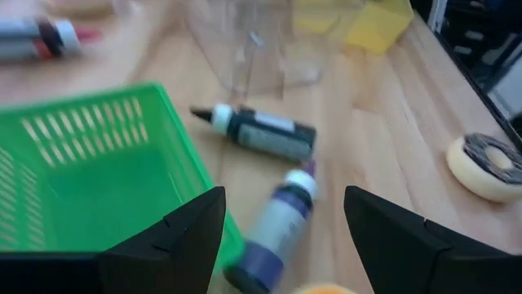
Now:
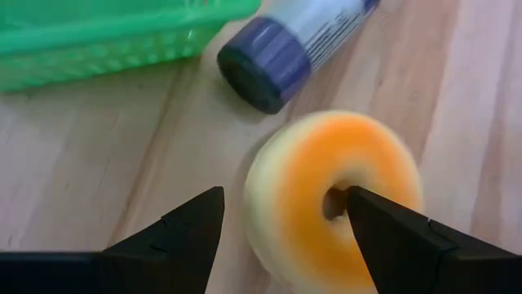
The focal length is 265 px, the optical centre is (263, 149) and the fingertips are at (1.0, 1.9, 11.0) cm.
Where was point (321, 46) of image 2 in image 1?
[286, 248]
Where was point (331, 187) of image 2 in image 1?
out of view
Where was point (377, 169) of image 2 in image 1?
out of view
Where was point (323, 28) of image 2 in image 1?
[284, 238]
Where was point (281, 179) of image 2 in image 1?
out of view
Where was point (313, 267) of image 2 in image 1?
out of view
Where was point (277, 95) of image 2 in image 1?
[267, 288]
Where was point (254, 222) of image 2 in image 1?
out of view
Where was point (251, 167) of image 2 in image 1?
out of view
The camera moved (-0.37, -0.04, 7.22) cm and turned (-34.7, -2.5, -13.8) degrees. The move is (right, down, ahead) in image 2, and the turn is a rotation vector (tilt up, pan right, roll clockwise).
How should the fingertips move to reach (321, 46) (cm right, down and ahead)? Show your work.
Same point in image 1: (286, 248)
Lens distortion: small
Without the rotation = (286, 248) rotated by (34.7, 2.5, 13.8) degrees = (293, 87)
Parallax in y = 87 − 46 = 41 px
Pixels from centre = 87 − 149 = -62 px
Depth = (focal length × move down − pixels from centre × move ahead) ÷ parallax = (265 × (-0.04) − (-62) × 7.22) ÷ 41 = (-10.6 − (-447.64)) ÷ 41 = 437.04 ÷ 41 = 10.7 cm
Right of the camera = (x − centre x) × depth ÷ focal length = (321 − 263) × 10.7 ÷ 265 = 2.3 cm
Down from the camera = (y − centre y) × depth ÷ focal length = (46 − 149) × 10.7 ÷ 265 = -4.2 cm
From the fingertips = (right, down, depth) − fingertips = (2.3, -4.2, 10.7) − (1.0, 1.9, 11.0) = (1.3, -6.1, -0.3) cm
Is that point where the fingertips would close? no
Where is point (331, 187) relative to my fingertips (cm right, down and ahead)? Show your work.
Same point in image 1: out of view, so can't triangulate
Depth ≈ 10.5 cm
Right of the camera = (x − centre x) × depth ÷ focal length = (331 − 263) × 10.5 ÷ 265 = 2.7 cm
Down from the camera = (y − centre y) × depth ÷ focal length = (187 − 149) × 10.5 ÷ 265 = 1.5 cm
From the fingertips = (right, down, depth) − fingertips = (2.7, 1.5, 10.5) − (1.0, 1.9, 11.0) = (1.7, -0.4, -0.5) cm
Is that point where the fingertips would close? yes
